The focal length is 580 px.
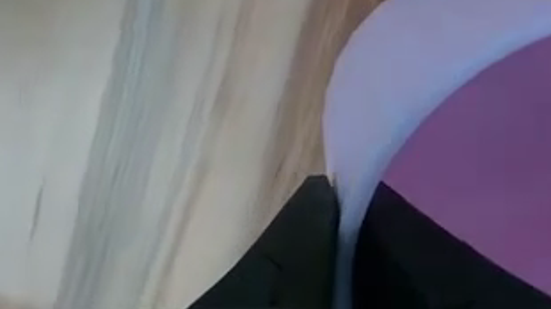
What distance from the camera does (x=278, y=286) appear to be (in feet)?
0.22

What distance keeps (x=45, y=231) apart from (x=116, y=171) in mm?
39

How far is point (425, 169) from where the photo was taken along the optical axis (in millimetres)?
159

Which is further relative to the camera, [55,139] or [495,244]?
[55,139]

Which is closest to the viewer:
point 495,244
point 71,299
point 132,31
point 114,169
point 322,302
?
point 322,302

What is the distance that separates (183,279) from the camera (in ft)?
0.71

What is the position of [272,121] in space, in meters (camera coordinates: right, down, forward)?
(-0.001, -0.011, 0.185)

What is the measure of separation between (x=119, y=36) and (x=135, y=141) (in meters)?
0.04

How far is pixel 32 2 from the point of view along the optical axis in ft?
0.57

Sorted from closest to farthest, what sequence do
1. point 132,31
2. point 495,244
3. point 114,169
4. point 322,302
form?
point 322,302 → point 495,244 → point 132,31 → point 114,169

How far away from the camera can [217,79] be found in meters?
0.18

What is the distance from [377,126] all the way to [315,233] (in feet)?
0.06

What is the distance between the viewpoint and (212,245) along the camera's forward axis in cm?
20.8

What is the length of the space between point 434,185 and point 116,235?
0.373ft

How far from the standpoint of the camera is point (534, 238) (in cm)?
15.4

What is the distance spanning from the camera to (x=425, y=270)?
70mm

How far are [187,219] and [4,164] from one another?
0.07 meters

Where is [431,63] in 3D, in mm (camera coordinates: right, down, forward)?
(23, -14, 85)

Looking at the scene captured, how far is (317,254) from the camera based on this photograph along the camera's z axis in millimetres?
74

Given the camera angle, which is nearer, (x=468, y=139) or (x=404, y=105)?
(x=404, y=105)

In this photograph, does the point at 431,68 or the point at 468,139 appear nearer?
the point at 431,68

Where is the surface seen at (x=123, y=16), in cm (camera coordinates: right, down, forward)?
(-4.7, -4.2, 17.4)

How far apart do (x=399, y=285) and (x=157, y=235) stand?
147 mm
